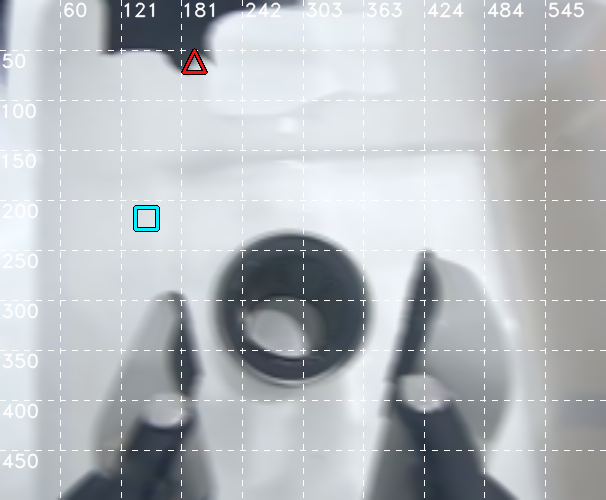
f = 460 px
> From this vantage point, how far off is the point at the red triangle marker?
167 millimetres
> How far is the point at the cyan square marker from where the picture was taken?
221 millimetres
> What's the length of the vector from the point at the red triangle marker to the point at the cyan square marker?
84 millimetres
